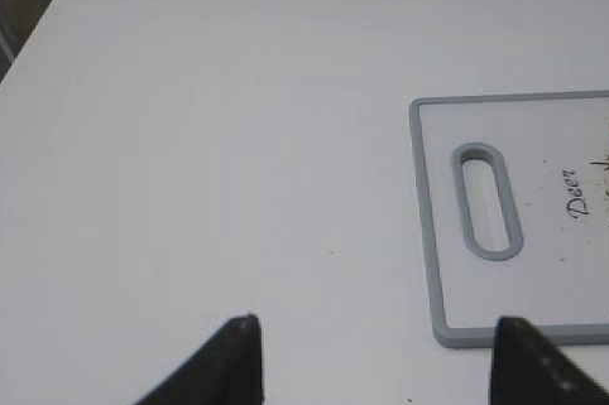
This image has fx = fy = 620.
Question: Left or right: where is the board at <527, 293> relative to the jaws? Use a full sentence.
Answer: The board at <527, 293> is positioned to the gripper's right.

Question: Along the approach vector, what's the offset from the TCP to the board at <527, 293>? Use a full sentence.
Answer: The board at <527, 293> lies ahead of the gripper tips, along the gripper axis, by 0.256 meters.

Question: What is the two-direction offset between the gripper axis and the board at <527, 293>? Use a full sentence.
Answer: Aligning the claw with the board at <527, 293> in the tool frame takes 0.101 meters right and 0.127 meters down.

